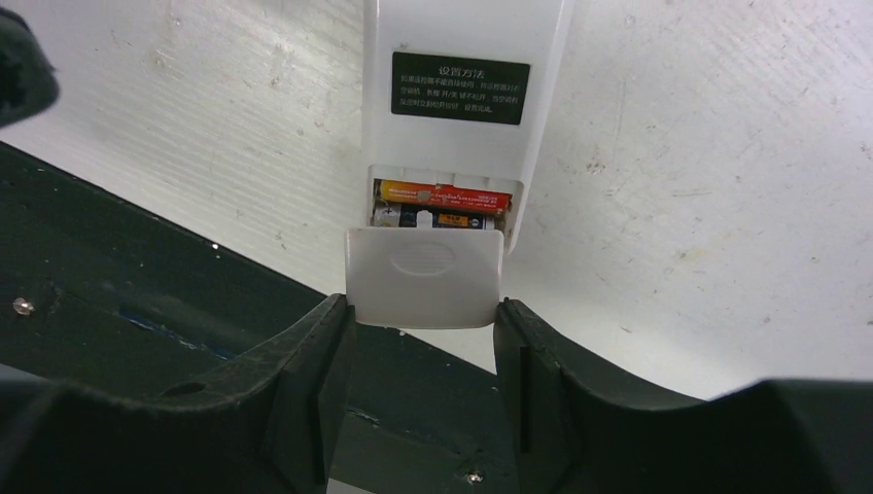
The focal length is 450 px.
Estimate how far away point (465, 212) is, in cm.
15.1
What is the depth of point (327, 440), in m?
0.105
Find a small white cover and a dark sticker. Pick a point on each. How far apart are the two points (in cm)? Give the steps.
Small white cover: pixel (422, 272), depth ≈ 13.9 cm
Dark sticker: pixel (456, 87), depth ≈ 12.3 cm
Offset in the image plane ≈ 5.3 cm
Depth offset = 13.9 − 12.3 = 1.6 cm
Total distance = √(offset in the image plane² + depth offset²) = √(5.3² + 1.6²) = 5.5 cm
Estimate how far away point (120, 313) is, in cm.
20.1
